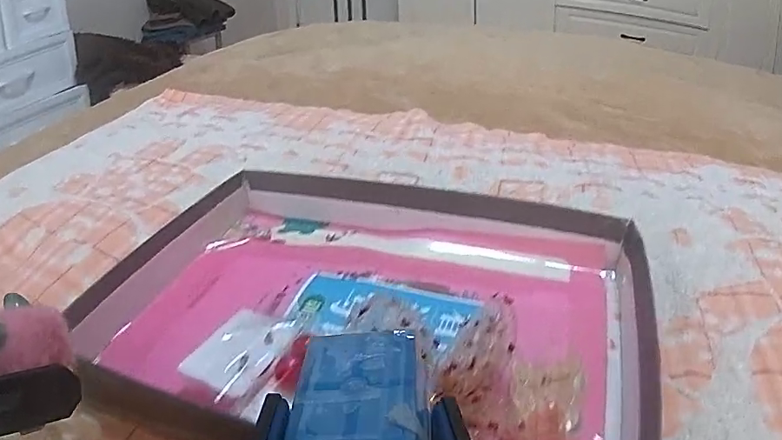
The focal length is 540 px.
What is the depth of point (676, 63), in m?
1.14
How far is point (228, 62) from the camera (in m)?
1.06
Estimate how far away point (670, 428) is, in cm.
22.4
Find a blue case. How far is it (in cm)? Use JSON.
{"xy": [354, 416], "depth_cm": 11.0}
